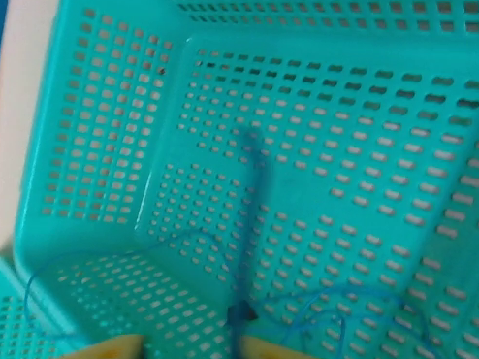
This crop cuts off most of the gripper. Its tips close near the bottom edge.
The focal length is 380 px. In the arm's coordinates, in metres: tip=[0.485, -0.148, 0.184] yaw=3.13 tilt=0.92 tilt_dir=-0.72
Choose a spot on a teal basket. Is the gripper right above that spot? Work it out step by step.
Teal basket: pixel (365, 86)
Going straight down, the gripper lands at: (397, 297)
Gap right in the image ≈ -0.012 m
Gap up in the image ≈ 0.122 m
Image right, in the arm's axes = (cos(yaw), sin(yaw)) = (cos(3.13), sin(3.13)) = (-1.000, 0.012)
Image up, in the arm's axes = (-sin(yaw), cos(yaw)) = (-0.012, -1.000)
Move = gap right * image right + gap up * image up = -0.012 * (-1.000, 0.012) + 0.122 * (-0.012, -1.000) = (0.011, -0.122) m
New position = tip + move = (0.485, -0.148) + (0.011, -0.122) = (0.496, -0.270) m
Length of the move = sqrt(0.011^2 + (-0.122)^2) = 0.122 m
Lined up (within 0.02 m)? 0.122 >= 0.02, so no
